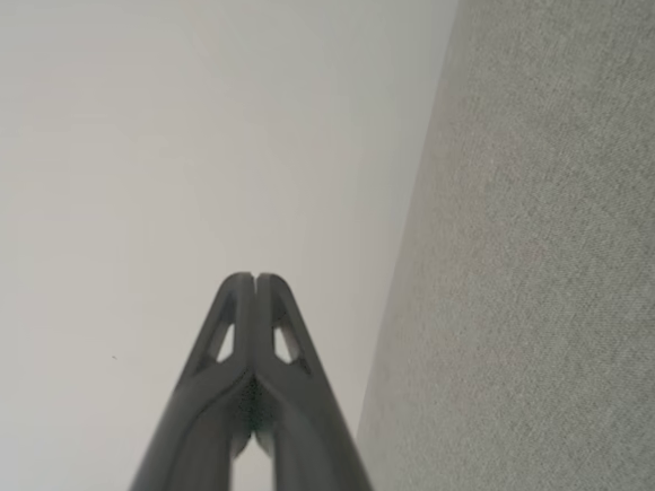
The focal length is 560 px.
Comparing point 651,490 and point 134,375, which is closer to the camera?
point 651,490

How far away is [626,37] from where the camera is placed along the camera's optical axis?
0.186m

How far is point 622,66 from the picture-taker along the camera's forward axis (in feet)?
0.619

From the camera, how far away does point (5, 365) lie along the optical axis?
0.745 metres

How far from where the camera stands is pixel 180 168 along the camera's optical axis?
25.49 inches

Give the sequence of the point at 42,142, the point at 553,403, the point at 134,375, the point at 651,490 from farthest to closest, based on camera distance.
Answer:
the point at 134,375 > the point at 42,142 > the point at 553,403 > the point at 651,490

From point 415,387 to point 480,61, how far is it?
0.215 metres

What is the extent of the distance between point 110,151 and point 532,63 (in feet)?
1.650

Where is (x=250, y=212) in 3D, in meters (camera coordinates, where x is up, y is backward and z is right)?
(0.041, -0.704, -0.098)

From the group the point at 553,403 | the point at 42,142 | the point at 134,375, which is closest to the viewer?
the point at 553,403

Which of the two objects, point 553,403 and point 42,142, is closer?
point 553,403

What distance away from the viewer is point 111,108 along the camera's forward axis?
58.8 cm

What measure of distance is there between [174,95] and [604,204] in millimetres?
497

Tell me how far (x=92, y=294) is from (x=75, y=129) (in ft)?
0.692

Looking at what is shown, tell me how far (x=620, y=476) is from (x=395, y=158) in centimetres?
53.6

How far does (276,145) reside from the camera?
657 millimetres

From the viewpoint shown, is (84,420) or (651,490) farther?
(84,420)

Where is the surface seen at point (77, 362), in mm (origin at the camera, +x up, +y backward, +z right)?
(-156, -716, -328)

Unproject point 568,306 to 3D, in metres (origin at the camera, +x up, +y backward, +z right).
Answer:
(-0.022, -0.223, 0.088)

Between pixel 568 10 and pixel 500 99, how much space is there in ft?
0.193

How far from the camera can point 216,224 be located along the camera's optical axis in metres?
0.703

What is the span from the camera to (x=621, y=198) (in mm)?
192

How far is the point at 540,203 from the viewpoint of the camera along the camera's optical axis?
0.238 metres
